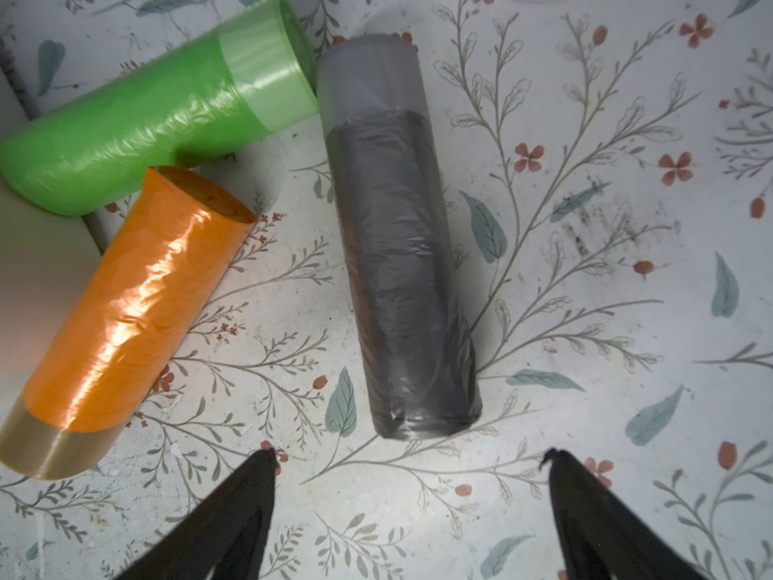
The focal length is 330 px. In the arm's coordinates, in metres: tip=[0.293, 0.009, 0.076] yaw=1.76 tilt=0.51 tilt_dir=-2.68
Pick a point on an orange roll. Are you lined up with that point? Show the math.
Orange roll: pixel (135, 311)
Where the gripper would land: (427, 431)
Error right in the picture ≈ -0.125 m
Error up in the picture ≈ 0.039 m
Picture right, in the arm's axes = (cos(yaw), sin(yaw)) = (cos(1.76), sin(1.76)) = (-0.188, 0.982)
Picture up, in the arm's axes = (-sin(yaw), cos(yaw)) = (-0.982, -0.188)
Move = error right × picture right + error up × picture up = -0.125 × (-0.188, 0.982) + 0.039 × (-0.982, -0.188) = (-0.015, -0.130) m
Target = tip + move = (0.293, 0.009) + (-0.015, -0.130) = (0.278, -0.121) m
Distance to move = √((-0.015)² + (-0.130)²) = 0.131 m
Lined up (within 0.02 m)? 0.131 ≥ 0.02, so no
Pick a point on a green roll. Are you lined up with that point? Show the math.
Green roll: pixel (156, 116)
Where the gripper would land: (427, 431)
Error right in the picture ≈ -0.118 m
Error up in the picture ≈ 0.118 m
Picture right, in the arm's axes = (cos(yaw), sin(yaw)) = (cos(1.76), sin(1.76)) = (-0.188, 0.982)
Picture up, in the arm's axes = (-sin(yaw), cos(yaw)) = (-0.982, -0.188)
Move = error right × picture right + error up × picture up = -0.118 × (-0.188, 0.982) + 0.118 × (-0.982, -0.188) = (-0.094, -0.138) m
Target = tip + move = (0.293, 0.009) + (-0.094, -0.138) = (0.199, -0.129) m
Distance to move = √((-0.094)² + (-0.138)²) = 0.167 m
Lined up (within 0.02 m)? 0.167 ≥ 0.02, so no
